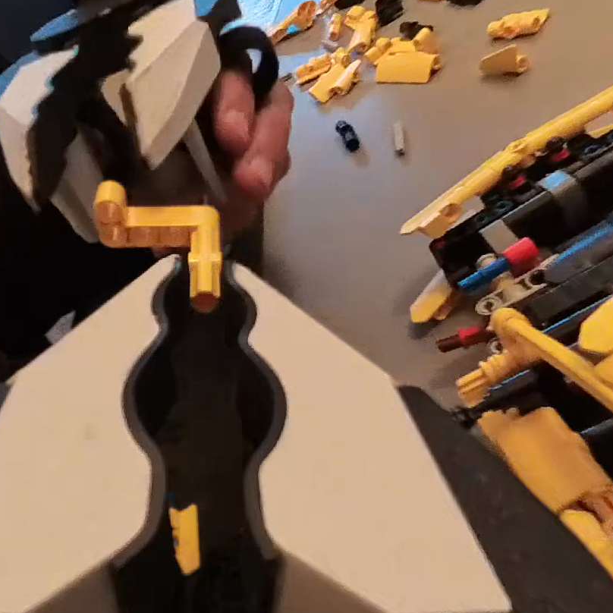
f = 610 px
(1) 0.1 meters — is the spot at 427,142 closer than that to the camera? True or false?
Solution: false
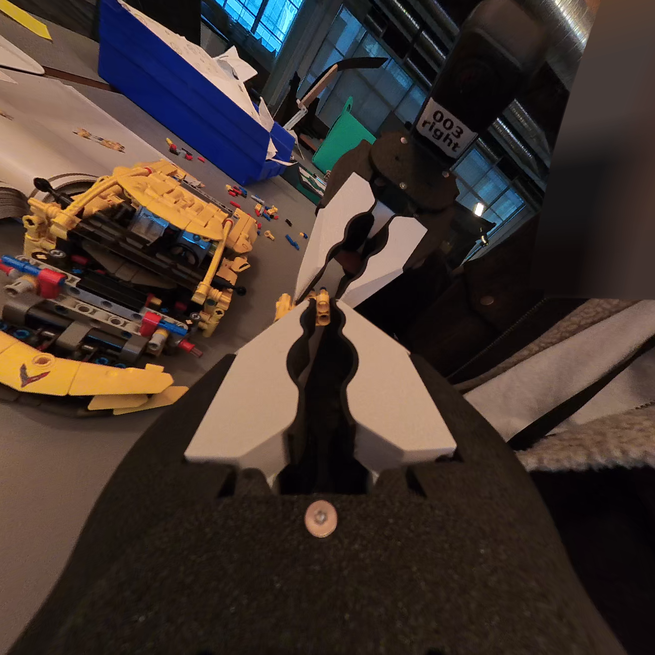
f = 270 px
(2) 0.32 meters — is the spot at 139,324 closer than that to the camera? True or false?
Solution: true
